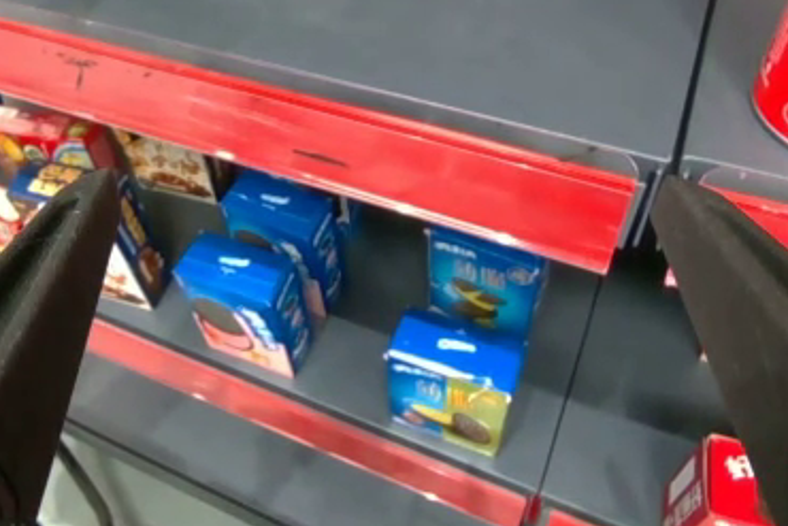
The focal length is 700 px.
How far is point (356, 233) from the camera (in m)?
0.739
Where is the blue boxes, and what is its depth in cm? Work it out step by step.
Position in the image: (463, 346)
Opposite edges: (386, 364), (511, 399)
Apparent span = sqrt((511 - 386)**2 + (399 - 364)**2) = 130 px
Actual span ~ 9.8 cm
Depth = focal length * actual span / apparent span = 700 * 9.8 / 130 = 52.8 cm
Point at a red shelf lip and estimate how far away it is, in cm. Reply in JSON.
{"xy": [301, 133], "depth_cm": 30.9}
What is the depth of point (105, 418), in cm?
109.1
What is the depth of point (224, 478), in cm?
101.3
